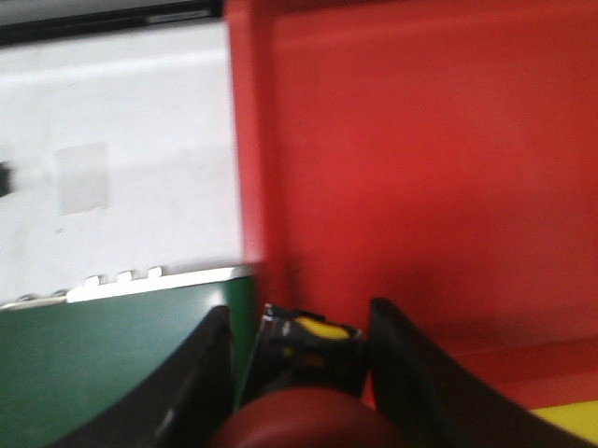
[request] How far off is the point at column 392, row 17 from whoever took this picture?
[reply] Close to 11.4in.
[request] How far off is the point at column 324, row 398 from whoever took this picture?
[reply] Close to 3.2in.
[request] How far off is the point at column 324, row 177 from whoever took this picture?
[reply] Close to 10.9in.
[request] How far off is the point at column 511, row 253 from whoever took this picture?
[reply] Close to 10.5in.
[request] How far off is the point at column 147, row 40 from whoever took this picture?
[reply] Close to 11.5in.
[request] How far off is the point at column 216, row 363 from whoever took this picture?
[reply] Close to 3.5in.
